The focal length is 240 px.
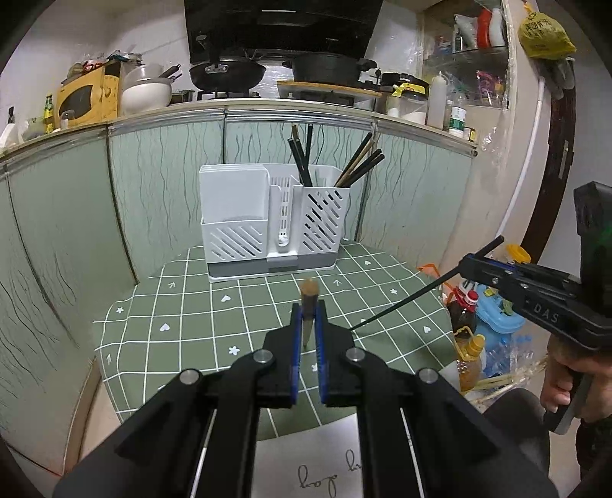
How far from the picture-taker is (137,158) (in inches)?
22.95

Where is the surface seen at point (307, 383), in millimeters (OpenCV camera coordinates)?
(2, 153, 248)

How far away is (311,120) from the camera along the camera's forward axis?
1.994 feet

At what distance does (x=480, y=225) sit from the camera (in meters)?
0.696

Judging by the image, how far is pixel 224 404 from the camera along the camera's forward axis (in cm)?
5.0

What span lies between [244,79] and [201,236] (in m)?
0.633

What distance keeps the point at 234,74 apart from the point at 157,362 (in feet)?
2.987

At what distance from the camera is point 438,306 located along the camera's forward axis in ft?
1.243

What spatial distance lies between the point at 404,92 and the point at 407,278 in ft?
2.149

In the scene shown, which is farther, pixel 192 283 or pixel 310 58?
pixel 310 58

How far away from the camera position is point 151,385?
0.203m

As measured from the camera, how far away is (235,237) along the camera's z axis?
0.353 meters

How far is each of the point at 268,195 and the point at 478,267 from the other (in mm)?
285

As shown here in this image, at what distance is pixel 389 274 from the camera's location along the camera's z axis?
460mm

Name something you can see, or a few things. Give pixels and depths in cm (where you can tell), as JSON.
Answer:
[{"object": "white slotted utensil holder", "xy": [274, 226], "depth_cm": 37.3}, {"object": "brown wooden chopstick", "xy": [308, 295]}, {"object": "green checked table", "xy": [184, 307], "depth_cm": 32.5}, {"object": "black chopstick", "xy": [402, 303]}]

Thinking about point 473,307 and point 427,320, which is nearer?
point 427,320

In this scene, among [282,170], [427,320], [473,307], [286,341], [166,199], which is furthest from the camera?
[166,199]

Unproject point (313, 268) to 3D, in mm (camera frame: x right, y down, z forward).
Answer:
(15, 28, 441)
